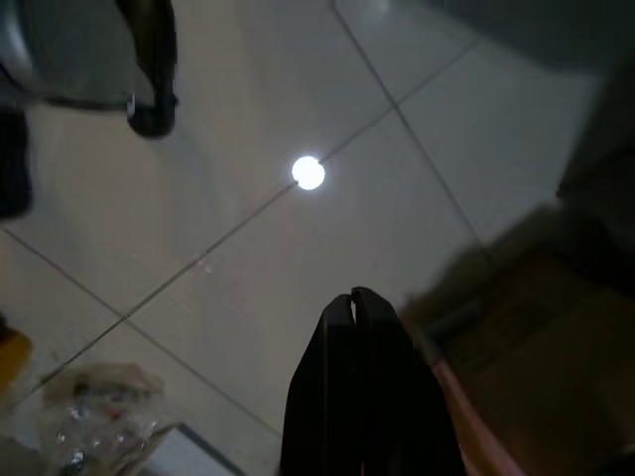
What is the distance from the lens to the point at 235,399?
75.1 cm

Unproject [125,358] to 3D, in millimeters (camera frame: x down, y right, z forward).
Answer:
(211, -324, 675)

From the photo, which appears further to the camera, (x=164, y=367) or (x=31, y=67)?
(x=164, y=367)

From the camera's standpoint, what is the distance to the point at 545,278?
70.9cm

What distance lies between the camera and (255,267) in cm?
65.8

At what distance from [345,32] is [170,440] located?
2.406 feet

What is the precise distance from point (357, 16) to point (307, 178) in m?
0.234

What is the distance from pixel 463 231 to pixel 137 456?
2.353ft

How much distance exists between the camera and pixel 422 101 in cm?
59.7

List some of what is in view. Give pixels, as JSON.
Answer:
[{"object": "thick black cable", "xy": [154, 99]}, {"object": "rounded silver-grey shell", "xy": [60, 50]}]

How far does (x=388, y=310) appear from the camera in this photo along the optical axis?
0.094 meters

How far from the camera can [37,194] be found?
1.884 ft

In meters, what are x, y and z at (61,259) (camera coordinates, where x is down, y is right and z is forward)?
(0.039, -0.393, 0.613)

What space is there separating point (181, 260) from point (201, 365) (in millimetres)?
208

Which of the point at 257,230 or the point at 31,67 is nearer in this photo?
the point at 31,67

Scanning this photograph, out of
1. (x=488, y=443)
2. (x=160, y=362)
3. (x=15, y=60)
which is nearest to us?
(x=15, y=60)

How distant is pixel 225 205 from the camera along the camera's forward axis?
0.608 m

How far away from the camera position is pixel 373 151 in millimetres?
612
